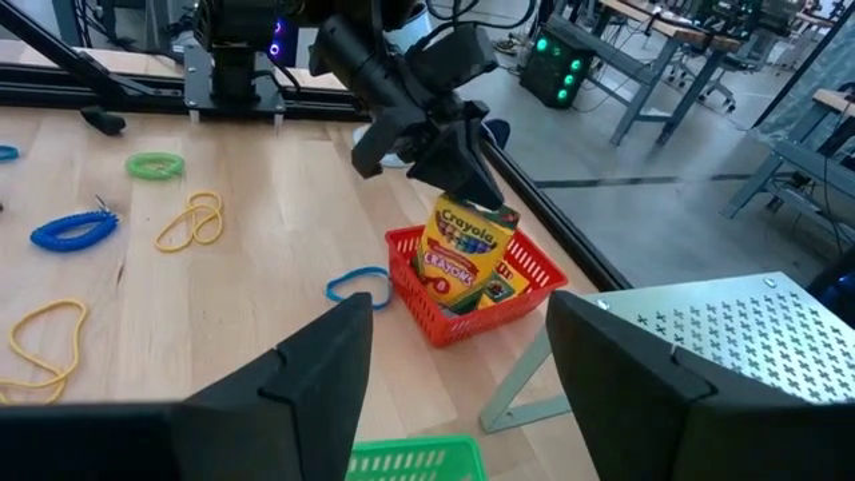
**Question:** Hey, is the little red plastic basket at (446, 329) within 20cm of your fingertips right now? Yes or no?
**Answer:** No

